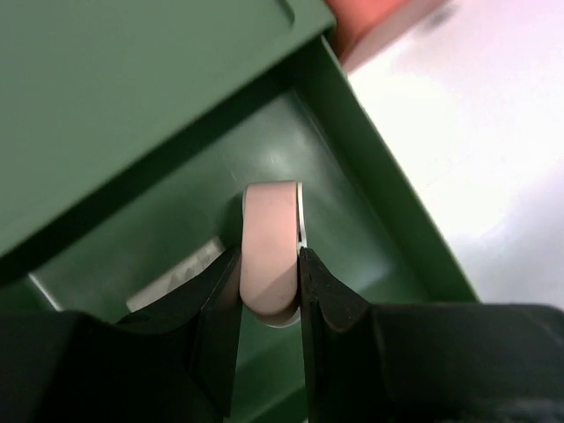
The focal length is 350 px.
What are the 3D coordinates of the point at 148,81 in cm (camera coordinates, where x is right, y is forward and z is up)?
(-4.7, 11.8, 4.5)

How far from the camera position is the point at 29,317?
33 millimetres

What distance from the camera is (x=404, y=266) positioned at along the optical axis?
0.658 feet

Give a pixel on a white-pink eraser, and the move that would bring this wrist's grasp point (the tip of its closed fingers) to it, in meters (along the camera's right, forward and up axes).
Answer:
(271, 248), offset (0.002, -0.016, 0.005)

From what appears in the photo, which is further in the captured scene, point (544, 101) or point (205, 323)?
point (544, 101)

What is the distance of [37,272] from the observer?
0.595 feet

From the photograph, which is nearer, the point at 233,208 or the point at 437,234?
the point at 437,234

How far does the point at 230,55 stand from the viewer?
119mm

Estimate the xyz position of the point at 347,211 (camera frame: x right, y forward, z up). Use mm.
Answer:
(36, 197, 0)

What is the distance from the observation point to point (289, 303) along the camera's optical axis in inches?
4.93

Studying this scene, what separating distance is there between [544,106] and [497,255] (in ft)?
0.310

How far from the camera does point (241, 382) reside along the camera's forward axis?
197 mm

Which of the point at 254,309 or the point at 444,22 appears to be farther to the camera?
the point at 444,22

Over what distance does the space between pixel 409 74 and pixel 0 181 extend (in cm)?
20.1

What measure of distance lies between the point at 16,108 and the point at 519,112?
25.0 cm

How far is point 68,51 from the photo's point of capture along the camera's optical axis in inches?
4.56

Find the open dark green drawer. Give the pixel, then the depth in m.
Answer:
(370, 221), 0.199 m

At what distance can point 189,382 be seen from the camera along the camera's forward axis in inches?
2.48

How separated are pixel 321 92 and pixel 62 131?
0.106 metres
